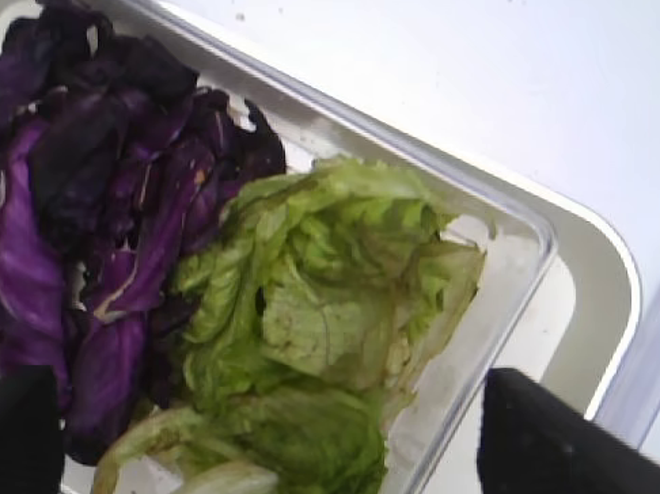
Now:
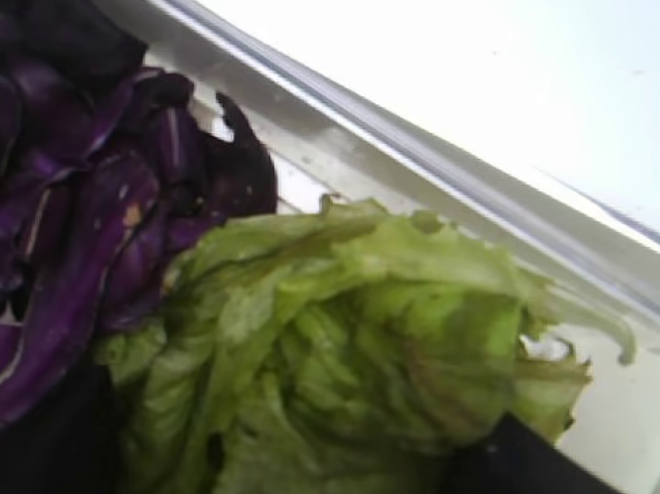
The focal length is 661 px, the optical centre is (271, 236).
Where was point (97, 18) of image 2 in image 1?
[168, 59]
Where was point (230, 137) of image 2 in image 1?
[253, 128]
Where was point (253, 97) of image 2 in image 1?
[266, 100]
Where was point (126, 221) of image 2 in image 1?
[196, 181]
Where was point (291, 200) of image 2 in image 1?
[295, 166]
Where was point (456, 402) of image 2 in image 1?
[388, 252]
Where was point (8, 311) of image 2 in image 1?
[126, 244]
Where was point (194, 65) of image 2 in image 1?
[229, 83]
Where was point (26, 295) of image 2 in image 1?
[136, 233]
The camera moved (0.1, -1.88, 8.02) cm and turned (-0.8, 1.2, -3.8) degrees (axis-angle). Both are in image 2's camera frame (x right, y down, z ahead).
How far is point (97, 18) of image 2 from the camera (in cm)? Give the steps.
In image 1: (168, 59)
Lens distortion: small
Without the rotation = (168, 59) rotated by (0.8, -1.2, 3.8) degrees = (166, 42)
Disparity in x = 166 - 97 = 69 px
Pixels from centre = 166 - 271 = -105 px
Depth = (focal length · move right - pixels from centre · move ahead) / disparity = (661 · 0.1 - (-105) · 8.02) / 69 = (66.1 - (-842.1)) / 69 = 908.2 / 69 = 13.2 cm
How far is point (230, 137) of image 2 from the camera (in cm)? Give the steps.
In image 1: (253, 128)
Lens distortion: small
Without the rotation = (253, 128) rotated by (0.8, -1.2, 3.8) degrees = (247, 117)
Disparity in y = 117 - 137 = -20 px
Pixels from centre = 117 - 236 = -119 px
Depth = (focal length · move down - pixels from centre · move ahead) / disparity = (661 · (-1.88) - (-119) · 8.02) / (-20) = (-1242.68 - (-954.38)) / (-20) = -288.3 / (-20) = 14.4 cm
